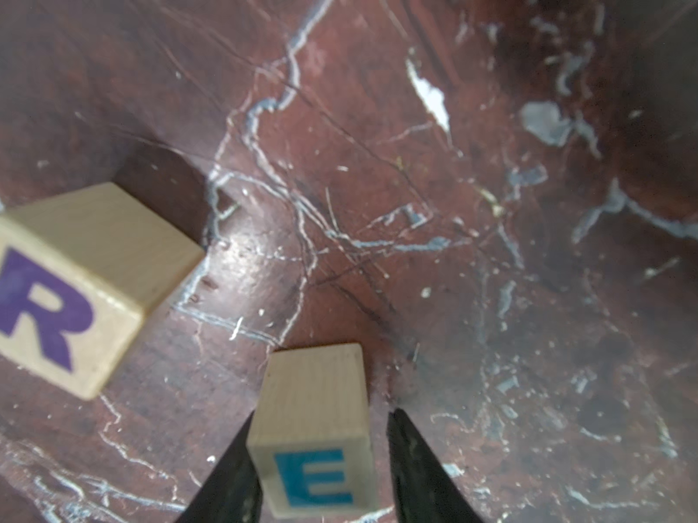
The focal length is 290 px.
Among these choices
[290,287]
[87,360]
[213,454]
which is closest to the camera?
[87,360]

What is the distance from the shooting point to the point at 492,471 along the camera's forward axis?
12.0 cm

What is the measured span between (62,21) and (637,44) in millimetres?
123

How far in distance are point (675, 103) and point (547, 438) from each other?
0.334 ft

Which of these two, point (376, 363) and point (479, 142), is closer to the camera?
point (479, 142)

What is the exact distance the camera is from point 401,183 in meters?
0.07

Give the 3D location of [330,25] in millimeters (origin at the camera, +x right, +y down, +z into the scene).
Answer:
(-4, -47, 62)

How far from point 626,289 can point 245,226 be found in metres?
0.11

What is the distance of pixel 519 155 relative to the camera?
74mm

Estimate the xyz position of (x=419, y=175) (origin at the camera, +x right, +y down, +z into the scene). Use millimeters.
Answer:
(17, -20, 75)

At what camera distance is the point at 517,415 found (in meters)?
0.11

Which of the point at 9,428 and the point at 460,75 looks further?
the point at 9,428

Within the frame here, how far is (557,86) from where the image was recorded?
0.226 ft

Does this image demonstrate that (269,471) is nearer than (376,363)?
Yes

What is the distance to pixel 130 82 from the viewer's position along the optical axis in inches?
2.49

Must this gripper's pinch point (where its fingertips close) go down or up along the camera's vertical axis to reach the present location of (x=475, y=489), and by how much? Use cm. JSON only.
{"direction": "down", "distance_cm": 3.6}

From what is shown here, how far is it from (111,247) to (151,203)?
0.82 inches

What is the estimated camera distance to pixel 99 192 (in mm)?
65

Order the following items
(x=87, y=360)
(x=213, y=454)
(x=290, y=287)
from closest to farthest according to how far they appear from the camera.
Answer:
(x=87, y=360)
(x=290, y=287)
(x=213, y=454)

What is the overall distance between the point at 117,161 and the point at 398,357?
0.10 m

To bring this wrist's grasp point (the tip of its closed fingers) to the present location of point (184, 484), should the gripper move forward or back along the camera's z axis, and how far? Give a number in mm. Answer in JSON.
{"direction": "forward", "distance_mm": 24}

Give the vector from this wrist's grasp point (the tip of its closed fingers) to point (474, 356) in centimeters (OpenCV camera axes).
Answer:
(4.6, -2.1, 0.2)

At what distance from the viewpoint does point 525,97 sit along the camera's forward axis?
2.73 inches

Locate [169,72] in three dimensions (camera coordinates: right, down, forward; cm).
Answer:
(-4.1, -4.0, 6.3)

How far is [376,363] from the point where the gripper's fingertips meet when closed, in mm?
24

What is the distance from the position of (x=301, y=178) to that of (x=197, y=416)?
9.0cm

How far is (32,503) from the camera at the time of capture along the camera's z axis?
0.12 metres
